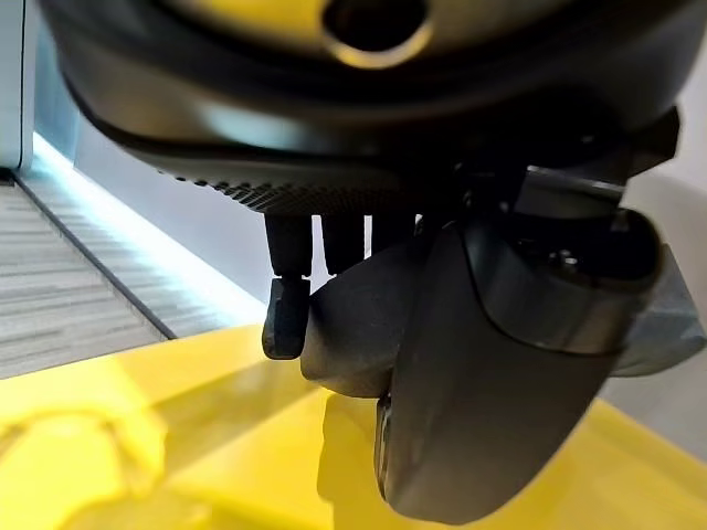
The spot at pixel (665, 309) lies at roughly 2.4 in from the camera.
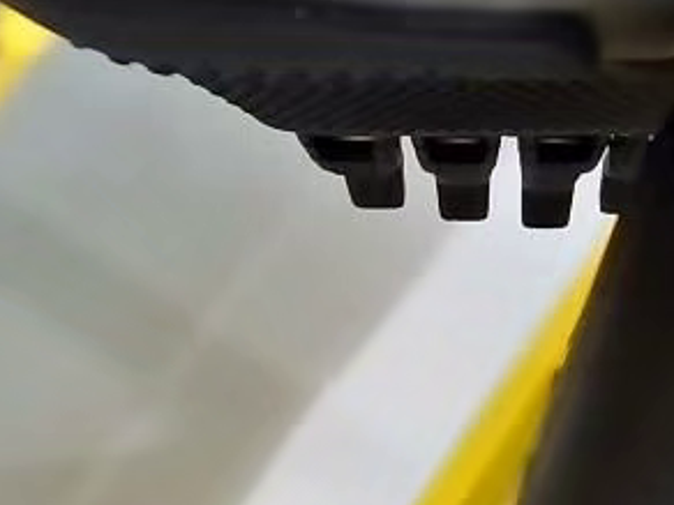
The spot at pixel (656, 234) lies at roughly 2.3 in from the camera.
